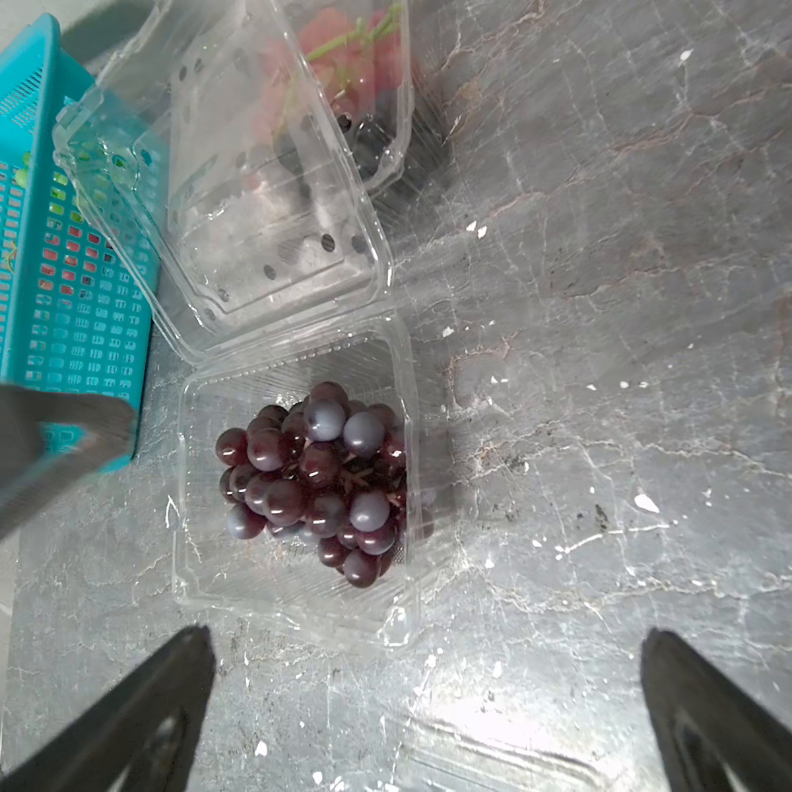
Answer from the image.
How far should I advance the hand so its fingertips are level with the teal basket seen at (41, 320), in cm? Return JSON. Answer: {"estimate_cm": 24.5}
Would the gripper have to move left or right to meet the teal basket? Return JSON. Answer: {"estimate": "left"}
